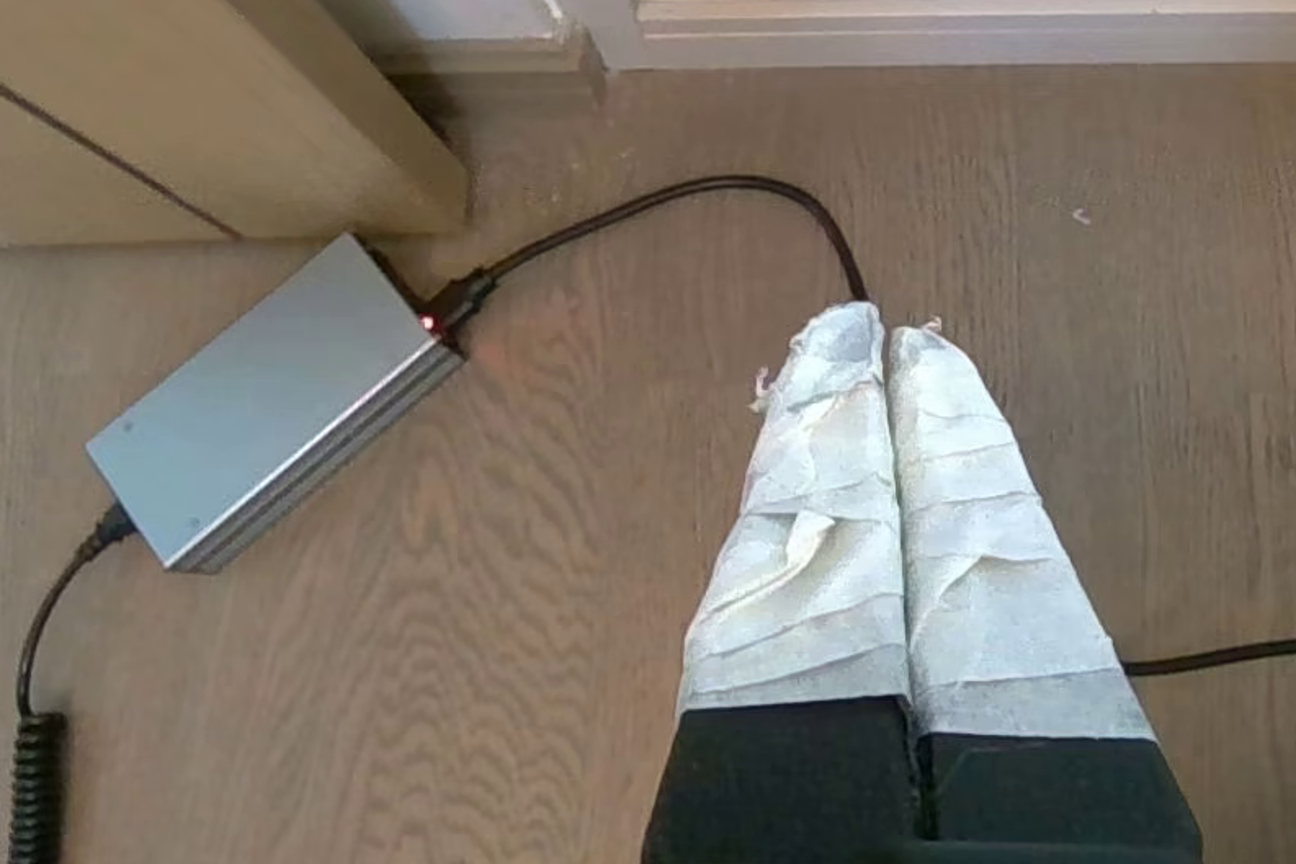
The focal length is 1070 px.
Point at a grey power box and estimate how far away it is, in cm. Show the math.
Position in the image: (324, 363)
Opposite edges: (134, 521), (402, 295)
Size in pixels = √((402 - 134)² + (521 - 295)²) = 351 px
Real size ≈ 21.7 cm
Depth = focal length × real size / size in pixels = 1070 × 21.7 / 351 = 66.2 cm
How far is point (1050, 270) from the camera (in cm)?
70.8
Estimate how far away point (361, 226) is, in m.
0.714
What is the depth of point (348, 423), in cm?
67.4
